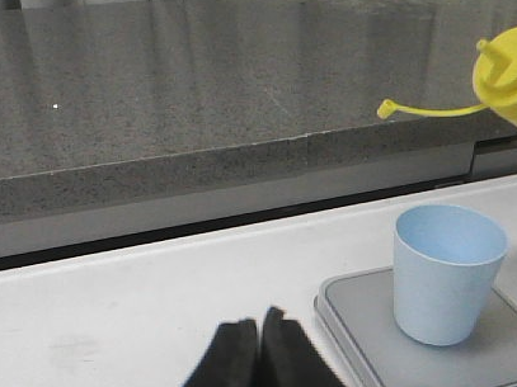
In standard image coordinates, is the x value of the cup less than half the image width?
no
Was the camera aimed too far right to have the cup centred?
no
